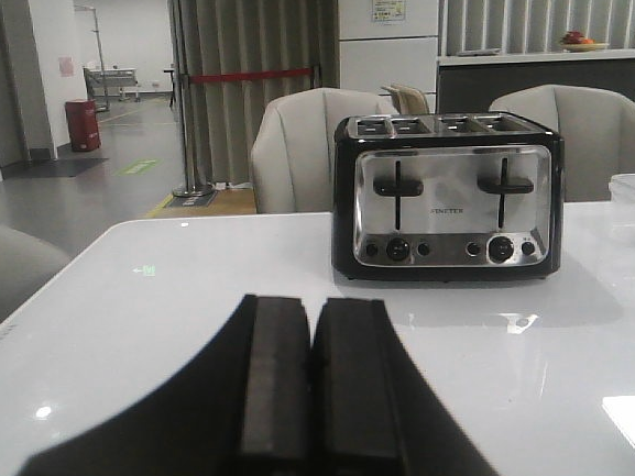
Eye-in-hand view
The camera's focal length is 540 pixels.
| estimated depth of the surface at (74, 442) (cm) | 6.7 |
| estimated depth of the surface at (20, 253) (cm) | 73.7 |
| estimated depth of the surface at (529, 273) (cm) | 62.7 |
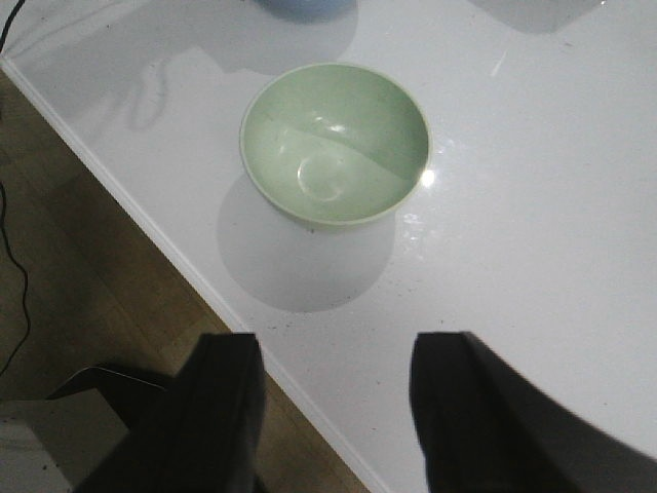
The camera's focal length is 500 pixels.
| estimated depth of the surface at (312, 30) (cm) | 47.1 |
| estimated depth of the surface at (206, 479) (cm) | 7.1 |
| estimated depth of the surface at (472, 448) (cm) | 7.8 |
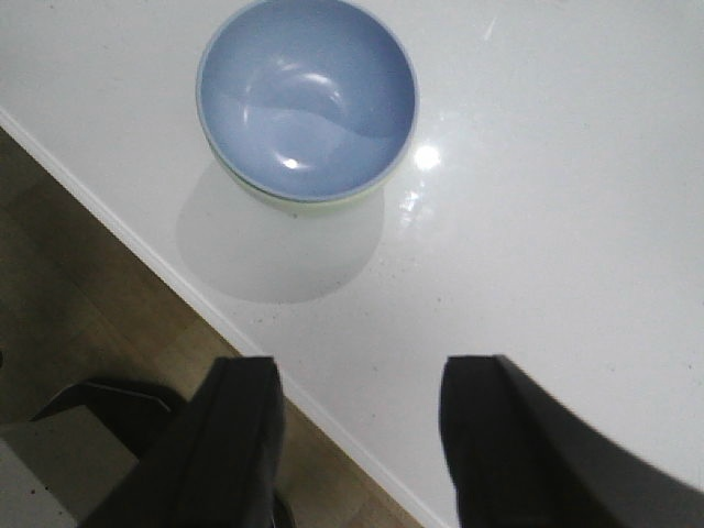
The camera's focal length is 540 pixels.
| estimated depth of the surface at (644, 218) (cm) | 39.6 |
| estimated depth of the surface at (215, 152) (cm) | 32.2 |
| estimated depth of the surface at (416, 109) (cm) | 33.7 |
